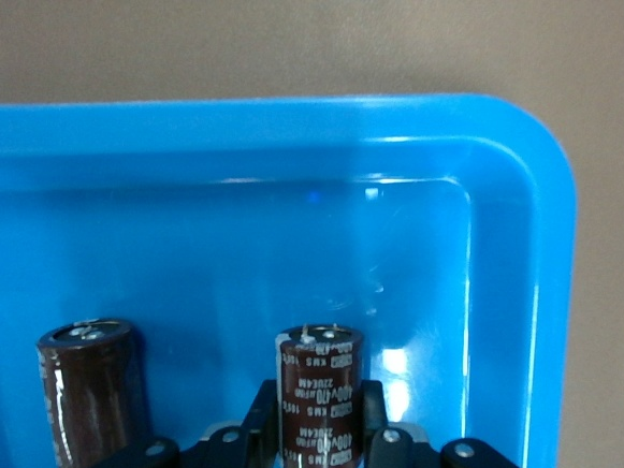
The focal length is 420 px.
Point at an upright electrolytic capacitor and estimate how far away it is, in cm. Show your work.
Location: (319, 403)
Edges: (278, 404), (361, 404)
Apparent size = 361 - 278 = 83 px
Real size ≈ 2.7 cm
Distance from the camera = focal length * real size / apparent size = 420 * 2.7 / 83 = 13.7 cm
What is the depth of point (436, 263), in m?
0.164
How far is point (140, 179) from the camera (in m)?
0.149
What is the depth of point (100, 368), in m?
0.142
